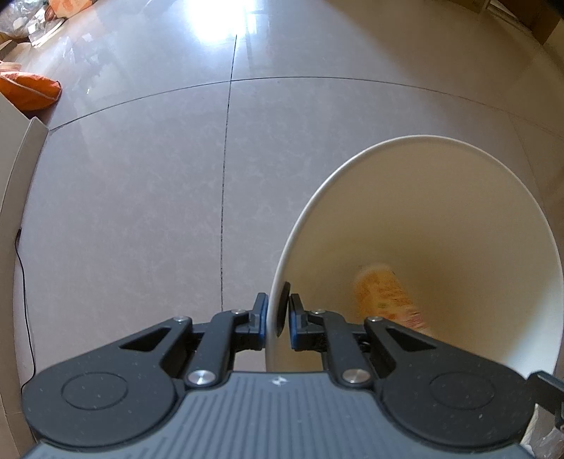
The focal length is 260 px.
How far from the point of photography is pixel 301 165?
43.3 cm

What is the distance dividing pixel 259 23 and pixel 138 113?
421 millimetres

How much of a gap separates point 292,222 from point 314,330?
0.316 meters

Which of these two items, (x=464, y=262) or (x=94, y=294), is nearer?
(x=464, y=262)

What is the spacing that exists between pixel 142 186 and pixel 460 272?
47.4cm

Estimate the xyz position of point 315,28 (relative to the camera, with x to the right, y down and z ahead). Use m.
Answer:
(0.090, -0.582, 0.554)

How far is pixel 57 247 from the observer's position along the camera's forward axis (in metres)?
0.382

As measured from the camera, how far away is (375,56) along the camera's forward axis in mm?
527

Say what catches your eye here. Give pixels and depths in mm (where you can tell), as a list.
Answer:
- packet [388,300]
- tall white bucket [458,198]: 170 mm
- black cable [25,303]

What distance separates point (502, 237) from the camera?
0.539 ft

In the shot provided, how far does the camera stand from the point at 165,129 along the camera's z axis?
44.6 centimetres

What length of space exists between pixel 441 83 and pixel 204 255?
0.704m

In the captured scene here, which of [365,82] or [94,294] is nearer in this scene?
[94,294]

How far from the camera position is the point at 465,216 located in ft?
0.584

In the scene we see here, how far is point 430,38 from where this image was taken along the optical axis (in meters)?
0.586

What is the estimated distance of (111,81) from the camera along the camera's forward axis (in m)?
0.488

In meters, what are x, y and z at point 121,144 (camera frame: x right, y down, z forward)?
(-0.322, -0.192, 0.437)
